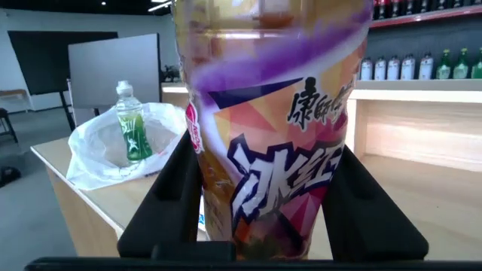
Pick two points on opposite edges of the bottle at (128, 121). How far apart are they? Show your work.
Physical size ~ 6.0 cm
Endpoints: (120, 123), (142, 118)
Apparent size = sqrt((142 - 120)**2 + (123 - 118)**2) = 23 px
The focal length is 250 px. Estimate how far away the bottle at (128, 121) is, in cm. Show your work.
Distance = focal length * physical size / apparent size = 250 * 6.0 / 23 = 65.2 cm
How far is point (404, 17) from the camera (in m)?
1.564
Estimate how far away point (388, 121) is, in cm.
55.3
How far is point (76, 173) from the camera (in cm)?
65.2
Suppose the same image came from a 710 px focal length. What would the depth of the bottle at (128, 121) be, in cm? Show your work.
Distance = focal length * physical size / apparent size = 710 * 6.0 / 23 = 185.2 cm
